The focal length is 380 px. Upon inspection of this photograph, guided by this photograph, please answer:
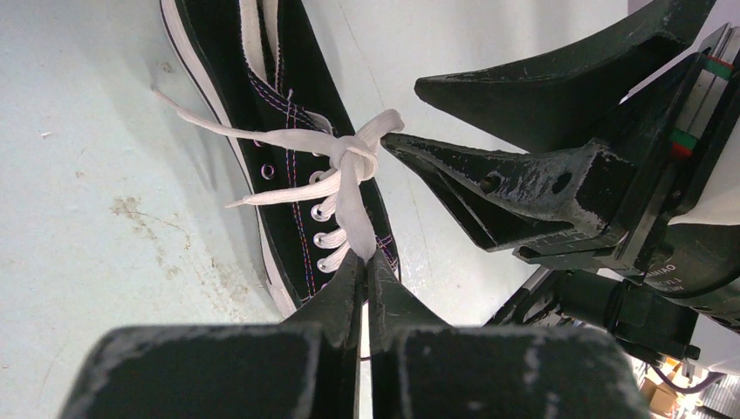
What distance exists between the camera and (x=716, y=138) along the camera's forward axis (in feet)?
0.325

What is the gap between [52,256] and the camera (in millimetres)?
166

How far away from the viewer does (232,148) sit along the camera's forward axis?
19.6 cm

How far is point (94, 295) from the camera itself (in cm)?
17.8

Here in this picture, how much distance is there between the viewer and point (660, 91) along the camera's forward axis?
4.47 inches

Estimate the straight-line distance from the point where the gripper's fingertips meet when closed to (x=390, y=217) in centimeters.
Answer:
14.1

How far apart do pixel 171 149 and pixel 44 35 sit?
63 millimetres

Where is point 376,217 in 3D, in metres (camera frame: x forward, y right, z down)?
(0.237, 0.002, 0.005)

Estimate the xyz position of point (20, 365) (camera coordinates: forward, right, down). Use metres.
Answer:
(0.166, -0.157, 0.069)

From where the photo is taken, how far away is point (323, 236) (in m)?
0.193

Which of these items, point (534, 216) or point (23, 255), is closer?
point (534, 216)

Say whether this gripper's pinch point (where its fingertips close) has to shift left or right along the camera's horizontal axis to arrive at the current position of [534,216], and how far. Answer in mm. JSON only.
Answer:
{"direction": "right", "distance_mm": 52}

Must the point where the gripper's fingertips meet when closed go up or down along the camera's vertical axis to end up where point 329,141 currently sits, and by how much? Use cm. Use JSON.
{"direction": "up", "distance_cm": 4.8}

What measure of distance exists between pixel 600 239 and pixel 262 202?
0.473ft

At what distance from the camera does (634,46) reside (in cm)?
11.3

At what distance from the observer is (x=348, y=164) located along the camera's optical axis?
0.538ft

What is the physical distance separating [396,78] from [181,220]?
0.557 feet

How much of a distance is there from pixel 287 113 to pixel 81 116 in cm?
9.0

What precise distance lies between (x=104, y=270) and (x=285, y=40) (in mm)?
139

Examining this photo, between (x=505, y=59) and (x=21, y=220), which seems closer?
(x=21, y=220)

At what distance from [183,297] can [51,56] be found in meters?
0.126

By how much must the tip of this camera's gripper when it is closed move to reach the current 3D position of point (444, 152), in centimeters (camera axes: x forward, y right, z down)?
(1.0, 3.3, -4.2)

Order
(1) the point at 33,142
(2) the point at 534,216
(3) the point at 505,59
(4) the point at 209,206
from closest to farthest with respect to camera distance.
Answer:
(2) the point at 534,216 < (1) the point at 33,142 < (4) the point at 209,206 < (3) the point at 505,59

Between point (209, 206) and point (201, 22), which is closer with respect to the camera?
point (201, 22)

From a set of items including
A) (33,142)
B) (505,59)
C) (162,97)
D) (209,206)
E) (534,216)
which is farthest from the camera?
(505,59)

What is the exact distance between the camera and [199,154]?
19.6 centimetres

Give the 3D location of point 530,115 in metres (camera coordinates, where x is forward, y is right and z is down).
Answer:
(0.168, 0.071, -0.042)
